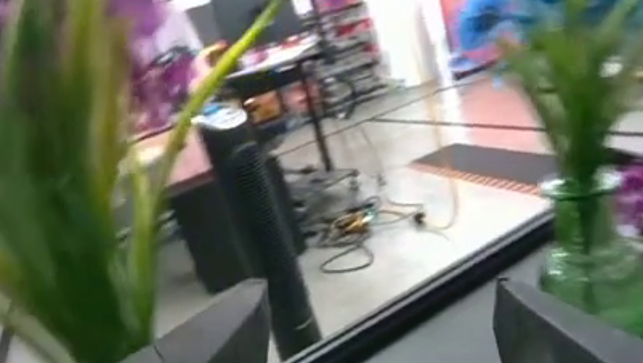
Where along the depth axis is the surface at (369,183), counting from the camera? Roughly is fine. Its depth is about 3.6 m.
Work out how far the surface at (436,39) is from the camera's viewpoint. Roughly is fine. 5.7 m.
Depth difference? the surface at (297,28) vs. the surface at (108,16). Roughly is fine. Roughly 3.3 m.
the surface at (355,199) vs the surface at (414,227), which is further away The surface at (355,199) is the more distant one.
